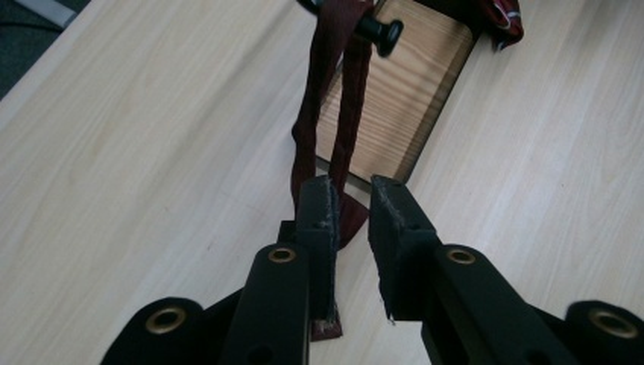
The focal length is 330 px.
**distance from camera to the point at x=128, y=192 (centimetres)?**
29.2 cm.

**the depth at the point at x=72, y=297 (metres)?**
0.271 m.

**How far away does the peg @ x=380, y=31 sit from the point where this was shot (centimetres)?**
11.3 cm.

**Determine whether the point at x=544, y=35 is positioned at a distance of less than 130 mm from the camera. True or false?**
False.

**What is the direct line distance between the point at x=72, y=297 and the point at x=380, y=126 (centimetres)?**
29.8 cm.

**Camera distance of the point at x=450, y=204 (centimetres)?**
28.7 cm.

